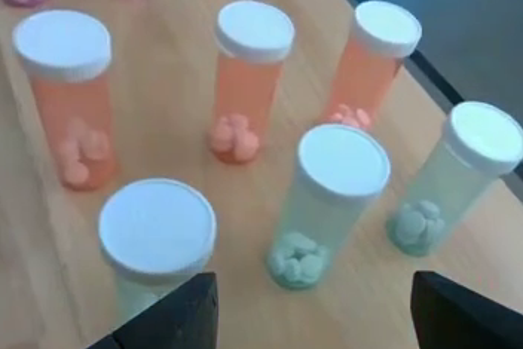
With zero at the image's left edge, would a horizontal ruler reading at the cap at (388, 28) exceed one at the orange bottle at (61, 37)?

yes

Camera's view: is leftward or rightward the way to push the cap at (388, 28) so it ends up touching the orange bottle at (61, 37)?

leftward

